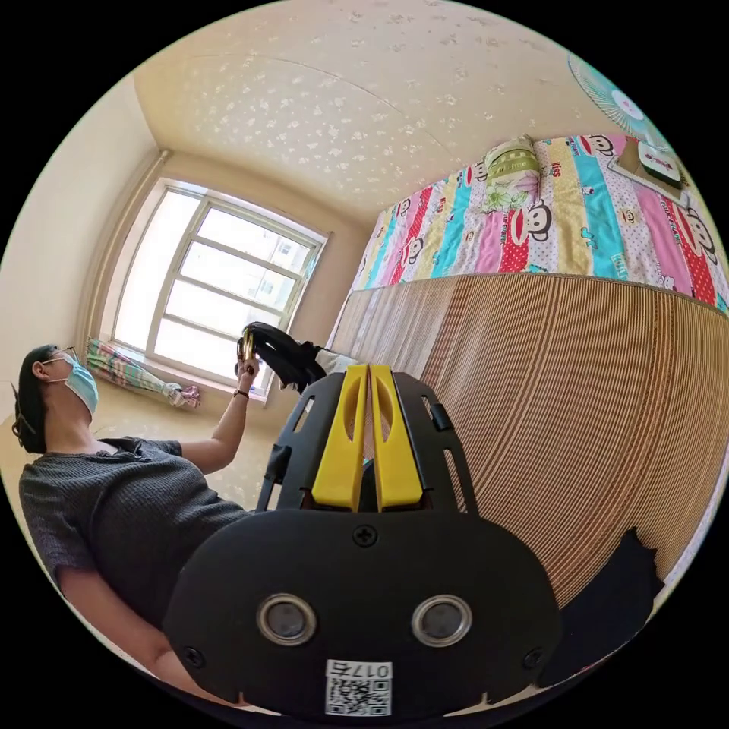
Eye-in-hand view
**Question:** What's the distance to the point at (509, 390) from the camera position?
A. 424 mm B. 197 mm C. 289 mm
**Answer:** A

**Question:** What's the distance to the point at (334, 205) from the camera position?
A. 2628 mm B. 1503 mm
**Answer:** B

**Question:** What's the distance to the point at (482, 317) from the camera position?
A. 536 mm B. 254 mm
**Answer:** A

**Question:** What's the distance to the point at (269, 197) from the camera position?
A. 2719 mm B. 1911 mm C. 1342 mm
**Answer:** C

